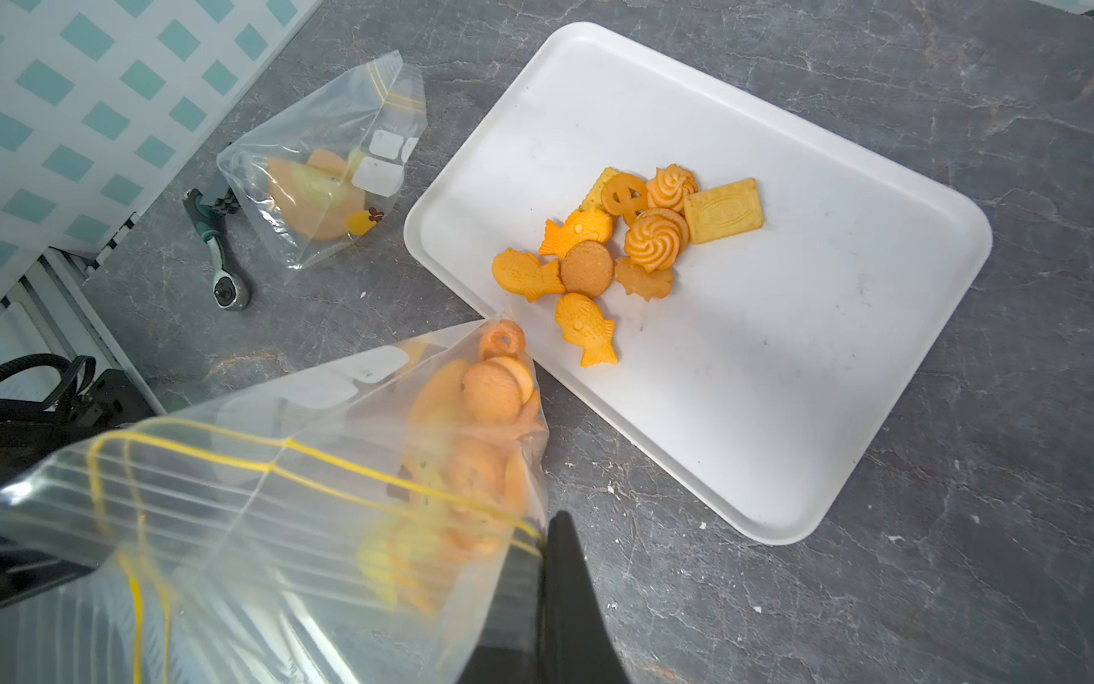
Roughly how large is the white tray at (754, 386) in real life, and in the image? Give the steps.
True size ≈ 38.7 cm
Edges: (478, 126), (899, 394)
Size in pixels = √((899 − 478)² + (394 − 126)²) = 499 px
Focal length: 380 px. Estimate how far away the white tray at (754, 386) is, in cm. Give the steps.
Depth = focal length × true size ÷ size in pixels = 380 × 38.7 ÷ 499 = 29.5 cm
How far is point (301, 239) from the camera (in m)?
0.339
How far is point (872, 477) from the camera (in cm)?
25.3
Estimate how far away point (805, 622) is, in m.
0.241
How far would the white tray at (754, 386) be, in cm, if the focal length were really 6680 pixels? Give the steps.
Depth = focal length × true size ÷ size in pixels = 6680 × 38.7 ÷ 499 = 518.1 cm
